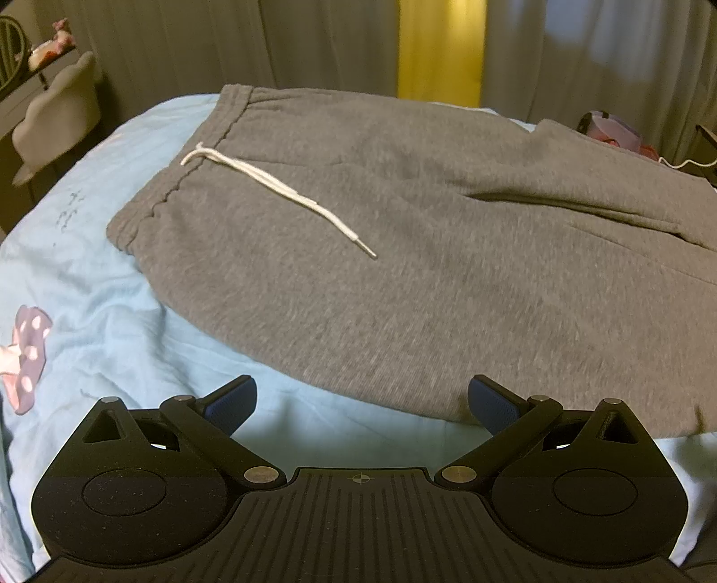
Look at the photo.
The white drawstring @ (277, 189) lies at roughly 29.1 cm from the camera.
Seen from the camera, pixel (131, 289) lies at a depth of 25.2 cm.
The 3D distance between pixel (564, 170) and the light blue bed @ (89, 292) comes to 50.9 cm.
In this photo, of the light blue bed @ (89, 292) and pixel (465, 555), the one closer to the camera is pixel (465, 555).
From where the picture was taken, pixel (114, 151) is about 43.9 cm away.
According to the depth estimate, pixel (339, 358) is 20.5 cm from the camera.
